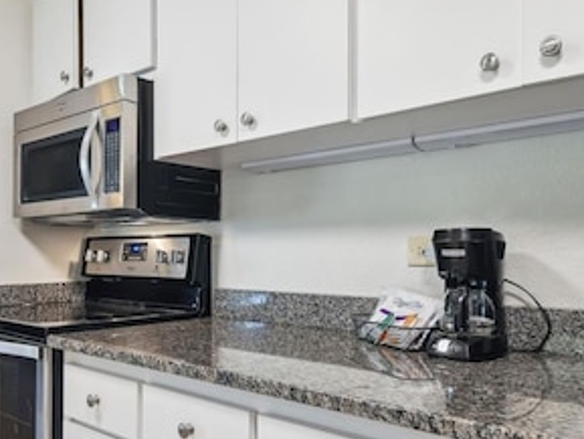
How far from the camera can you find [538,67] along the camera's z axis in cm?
108

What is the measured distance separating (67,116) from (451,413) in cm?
165

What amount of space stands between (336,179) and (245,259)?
0.44 m

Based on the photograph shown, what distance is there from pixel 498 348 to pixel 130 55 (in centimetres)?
138

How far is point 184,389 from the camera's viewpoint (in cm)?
120

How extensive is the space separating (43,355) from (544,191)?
135 centimetres

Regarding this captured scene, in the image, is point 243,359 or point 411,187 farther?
point 411,187

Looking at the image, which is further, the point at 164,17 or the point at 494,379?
the point at 164,17

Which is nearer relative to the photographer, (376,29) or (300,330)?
(376,29)

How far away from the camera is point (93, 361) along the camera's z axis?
1.42 m

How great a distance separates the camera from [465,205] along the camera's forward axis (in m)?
1.50

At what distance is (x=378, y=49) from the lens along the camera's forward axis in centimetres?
128

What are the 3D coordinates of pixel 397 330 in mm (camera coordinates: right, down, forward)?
(243, 266, 1368)

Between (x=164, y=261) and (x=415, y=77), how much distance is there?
1180 millimetres

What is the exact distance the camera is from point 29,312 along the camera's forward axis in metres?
1.99

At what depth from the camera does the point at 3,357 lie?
5.44 ft

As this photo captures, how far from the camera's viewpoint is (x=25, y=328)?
1.56 m

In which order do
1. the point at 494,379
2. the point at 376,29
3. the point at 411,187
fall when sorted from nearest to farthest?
the point at 494,379 < the point at 376,29 < the point at 411,187

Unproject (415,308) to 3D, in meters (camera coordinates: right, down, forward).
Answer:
(0.29, 0.22, 1.41)

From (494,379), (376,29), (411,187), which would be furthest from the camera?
(411,187)

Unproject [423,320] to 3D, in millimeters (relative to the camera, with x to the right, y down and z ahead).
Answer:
(305, 242, 1372)

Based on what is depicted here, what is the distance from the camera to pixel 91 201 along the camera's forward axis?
1.84m

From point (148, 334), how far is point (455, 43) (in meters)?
1.04
